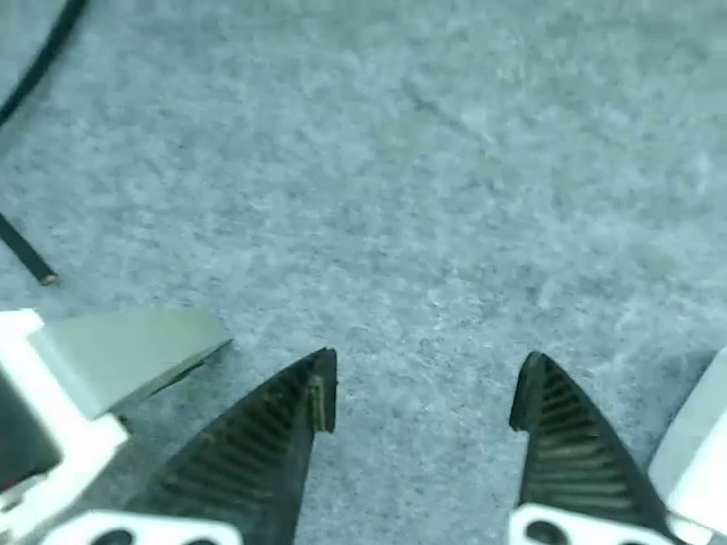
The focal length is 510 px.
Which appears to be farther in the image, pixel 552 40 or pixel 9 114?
pixel 9 114

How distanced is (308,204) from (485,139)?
2.26 inches

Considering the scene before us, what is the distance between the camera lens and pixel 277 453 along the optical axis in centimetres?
9.3

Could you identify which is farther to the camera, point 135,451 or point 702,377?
point 135,451

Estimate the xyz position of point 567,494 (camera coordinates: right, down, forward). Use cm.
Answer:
(3.0, 3.5, 8.2)

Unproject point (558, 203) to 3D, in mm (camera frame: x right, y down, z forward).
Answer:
(52, -20, 150)

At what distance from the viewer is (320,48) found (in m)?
0.152

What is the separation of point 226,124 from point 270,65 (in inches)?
0.89

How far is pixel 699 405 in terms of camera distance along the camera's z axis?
151 millimetres

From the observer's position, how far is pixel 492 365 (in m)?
0.163

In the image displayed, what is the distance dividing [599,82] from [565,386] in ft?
0.285

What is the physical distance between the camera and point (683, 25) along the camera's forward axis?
0.136 m

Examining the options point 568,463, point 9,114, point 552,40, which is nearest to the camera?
point 568,463

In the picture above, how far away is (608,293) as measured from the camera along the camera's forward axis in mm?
152

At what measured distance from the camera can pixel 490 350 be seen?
162 millimetres

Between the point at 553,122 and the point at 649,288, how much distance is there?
5.6 cm

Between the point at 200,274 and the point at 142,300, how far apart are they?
2.4 centimetres

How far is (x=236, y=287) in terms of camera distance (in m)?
0.171

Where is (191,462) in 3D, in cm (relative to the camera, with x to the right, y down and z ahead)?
(-3.1, 3.2, 8.7)

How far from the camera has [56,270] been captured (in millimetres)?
180

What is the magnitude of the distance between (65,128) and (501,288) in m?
0.151

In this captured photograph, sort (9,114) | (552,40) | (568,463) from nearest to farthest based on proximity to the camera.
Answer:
(568,463), (552,40), (9,114)
